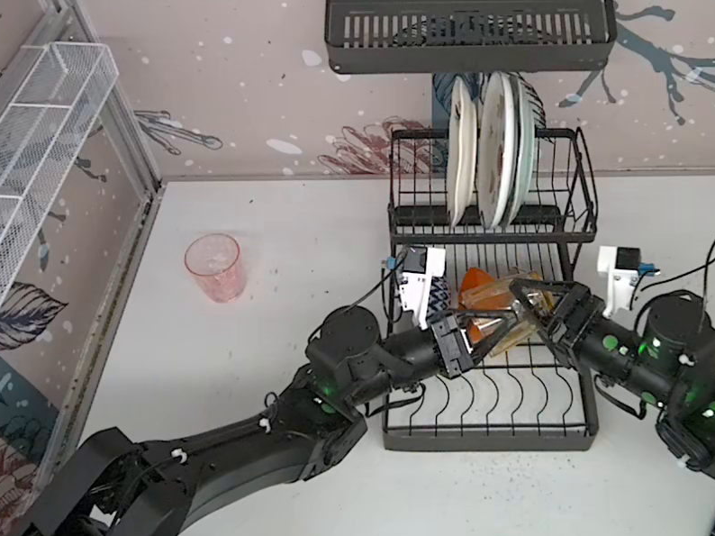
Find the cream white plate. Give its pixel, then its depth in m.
(462, 122), 0.762 m
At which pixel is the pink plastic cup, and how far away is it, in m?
(218, 262), 1.021 m
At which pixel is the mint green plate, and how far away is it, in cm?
(513, 112), 76.8 cm
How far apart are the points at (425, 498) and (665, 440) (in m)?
0.362
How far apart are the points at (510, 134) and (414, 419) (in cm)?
41.7
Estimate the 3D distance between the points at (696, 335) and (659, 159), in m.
0.727
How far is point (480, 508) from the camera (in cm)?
85.1
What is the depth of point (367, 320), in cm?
63.3
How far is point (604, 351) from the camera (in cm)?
68.7
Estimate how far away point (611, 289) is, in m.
0.725
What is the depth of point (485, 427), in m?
0.894
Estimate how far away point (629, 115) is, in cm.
117.9
